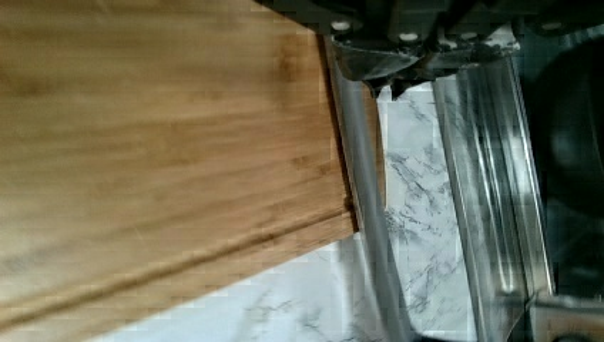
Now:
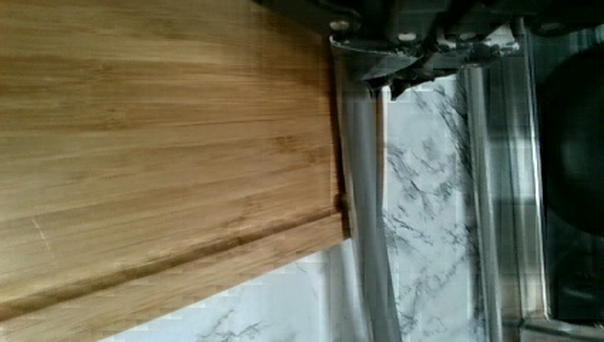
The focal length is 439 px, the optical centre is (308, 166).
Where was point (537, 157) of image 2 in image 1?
[530, 155]
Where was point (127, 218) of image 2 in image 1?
[193, 223]
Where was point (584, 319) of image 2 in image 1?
[585, 294]
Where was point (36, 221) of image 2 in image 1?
[136, 228]
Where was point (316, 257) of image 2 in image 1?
[334, 248]
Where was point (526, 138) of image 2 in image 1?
[518, 138]
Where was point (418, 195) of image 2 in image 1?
[423, 194]
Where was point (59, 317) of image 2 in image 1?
[155, 289]
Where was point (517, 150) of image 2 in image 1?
[512, 148]
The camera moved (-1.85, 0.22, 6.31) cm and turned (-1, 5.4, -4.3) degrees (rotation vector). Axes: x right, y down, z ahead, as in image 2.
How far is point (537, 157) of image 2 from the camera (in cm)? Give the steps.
In image 1: (530, 155)
Lens distortion: small
With the camera's turn undone = (530, 155) rotated by (1, -5.4, 4.3) degrees = (481, 162)
Disparity in x = 481 - 537 = -56 px
Pixels from centre = 481 - 308 = 173 px
Depth = (focal length * move right - pixels from centre * move ahead) / disparity = (439 * (-1.85) - 173 * 6.31) / (-56) = (-812.15 - 1091.63) / (-56) = -1903.78 / (-56) = 34.0 cm
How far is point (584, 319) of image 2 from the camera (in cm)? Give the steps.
In image 1: (585, 294)
Lens distortion: small
With the camera's turn undone = (585, 294) rotated by (1, -5.4, 4.3) degrees = (520, 297)
Disparity in x = 520 - 584 = -64 px
Pixels from centre = 520 - 308 = 212 px
Depth = (focal length * move right - pixels from centre * move ahead) / disparity = (439 * (-1.85) - 212 * 6.31) / (-64) = (-812.15 - 1337.72) / (-64) = -2149.87 / (-64) = 33.6 cm
